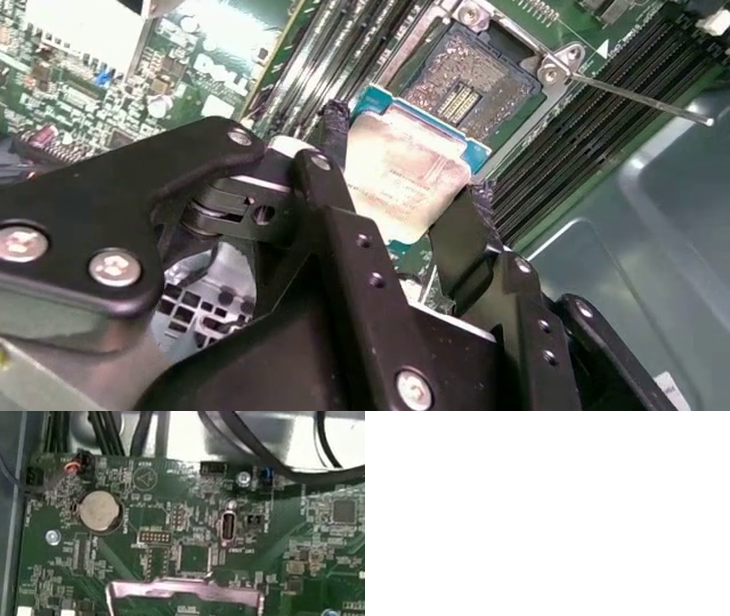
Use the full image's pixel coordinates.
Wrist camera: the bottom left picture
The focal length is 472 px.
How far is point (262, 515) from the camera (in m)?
0.238
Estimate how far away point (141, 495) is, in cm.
24.0
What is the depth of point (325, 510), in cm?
23.9
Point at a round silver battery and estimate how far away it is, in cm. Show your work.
Pixel: (101, 508)
Opposite edges: (84, 495), (117, 528)
Span in pixels = sqrt((117 - 84)**2 + (528 - 495)**2) = 47 px
Real span ~ 2.3 cm
Distance = focal length * real span / span in pixels = 472 * 2.3 / 47 = 23.1 cm
